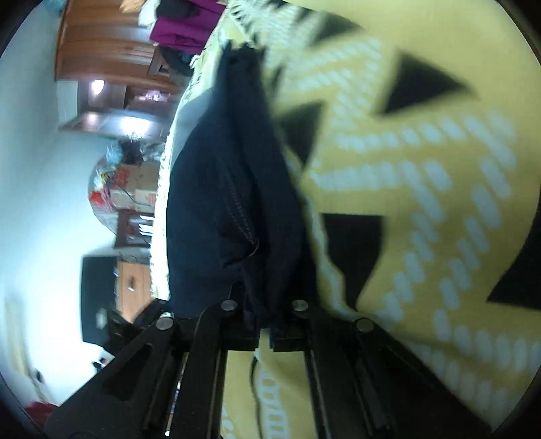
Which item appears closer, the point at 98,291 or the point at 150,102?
the point at 98,291

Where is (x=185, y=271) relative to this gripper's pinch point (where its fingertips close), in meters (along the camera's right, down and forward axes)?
(-0.072, 0.011, 0.035)

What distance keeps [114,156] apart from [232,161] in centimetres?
247.4

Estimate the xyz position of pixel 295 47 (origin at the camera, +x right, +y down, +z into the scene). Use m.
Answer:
(0.019, -0.117, 0.108)

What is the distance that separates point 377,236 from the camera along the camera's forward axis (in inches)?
2.63

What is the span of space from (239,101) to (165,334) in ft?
0.477

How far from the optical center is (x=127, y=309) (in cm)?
120.2

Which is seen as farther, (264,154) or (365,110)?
(264,154)

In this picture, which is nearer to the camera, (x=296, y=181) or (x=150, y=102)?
(x=296, y=181)

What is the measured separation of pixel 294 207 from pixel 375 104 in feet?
0.195

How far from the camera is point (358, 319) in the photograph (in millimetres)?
68

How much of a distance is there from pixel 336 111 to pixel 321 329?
0.088 metres

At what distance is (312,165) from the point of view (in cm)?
9.1

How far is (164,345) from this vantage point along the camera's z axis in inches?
2.23

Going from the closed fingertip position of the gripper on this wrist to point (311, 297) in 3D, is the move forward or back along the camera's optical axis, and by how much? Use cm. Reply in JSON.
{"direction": "back", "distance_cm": 3.8}

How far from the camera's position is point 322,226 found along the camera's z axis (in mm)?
89

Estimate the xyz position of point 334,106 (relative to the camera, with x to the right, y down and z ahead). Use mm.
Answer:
(29, -48, 79)

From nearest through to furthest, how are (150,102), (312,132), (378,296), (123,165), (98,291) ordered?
(378,296) < (312,132) < (98,291) < (123,165) < (150,102)

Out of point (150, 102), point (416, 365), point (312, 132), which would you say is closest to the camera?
point (416, 365)

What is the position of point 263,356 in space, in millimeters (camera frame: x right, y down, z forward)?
(-2, 77, 95)

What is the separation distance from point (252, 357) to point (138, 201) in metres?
2.068

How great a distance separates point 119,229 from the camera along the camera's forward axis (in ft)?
5.677

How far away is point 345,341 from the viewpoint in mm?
63

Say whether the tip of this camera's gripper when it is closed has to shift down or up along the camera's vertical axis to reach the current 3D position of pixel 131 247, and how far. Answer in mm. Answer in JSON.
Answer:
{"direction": "down", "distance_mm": 267}

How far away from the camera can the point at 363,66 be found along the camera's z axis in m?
0.063

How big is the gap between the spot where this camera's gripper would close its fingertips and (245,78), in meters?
0.151

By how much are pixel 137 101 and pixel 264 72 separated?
2.906 meters
